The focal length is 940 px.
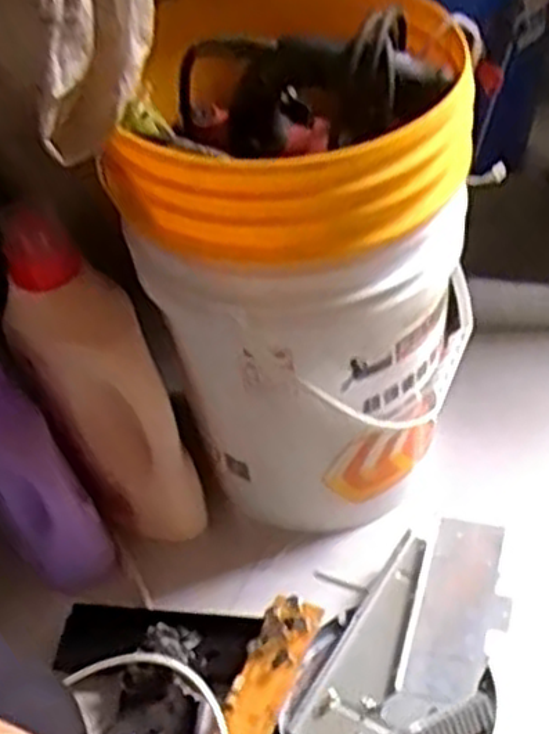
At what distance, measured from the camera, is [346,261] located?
745mm

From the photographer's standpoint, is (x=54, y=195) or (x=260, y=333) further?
(x=54, y=195)

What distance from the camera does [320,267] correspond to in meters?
0.742

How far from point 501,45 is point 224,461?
1.754ft

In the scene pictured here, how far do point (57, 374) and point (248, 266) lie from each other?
0.817ft

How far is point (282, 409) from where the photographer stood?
2.871 feet

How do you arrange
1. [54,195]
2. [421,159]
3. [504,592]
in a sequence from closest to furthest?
[421,159] → [504,592] → [54,195]

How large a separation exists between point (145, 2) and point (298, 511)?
1.668ft

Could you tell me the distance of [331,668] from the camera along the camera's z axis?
2.857 ft

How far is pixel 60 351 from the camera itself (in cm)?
88.6

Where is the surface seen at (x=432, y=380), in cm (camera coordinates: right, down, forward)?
(15.5, 1.3, 92.5)

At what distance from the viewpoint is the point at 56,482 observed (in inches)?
37.39

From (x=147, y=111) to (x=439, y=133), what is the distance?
0.218 meters

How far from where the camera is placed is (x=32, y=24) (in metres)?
0.761

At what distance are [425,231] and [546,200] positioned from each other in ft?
2.378

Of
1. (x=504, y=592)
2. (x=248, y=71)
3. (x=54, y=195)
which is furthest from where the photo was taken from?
(x=54, y=195)

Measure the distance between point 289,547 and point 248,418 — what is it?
6.73 inches

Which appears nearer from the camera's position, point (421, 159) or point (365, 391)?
point (421, 159)

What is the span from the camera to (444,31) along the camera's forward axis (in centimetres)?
80.4

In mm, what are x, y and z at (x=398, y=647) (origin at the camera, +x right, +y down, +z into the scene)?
(117, 265, 867)

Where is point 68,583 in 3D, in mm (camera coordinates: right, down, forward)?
(-217, 229, 997)

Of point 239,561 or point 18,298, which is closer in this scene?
point 18,298

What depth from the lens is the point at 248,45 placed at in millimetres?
808
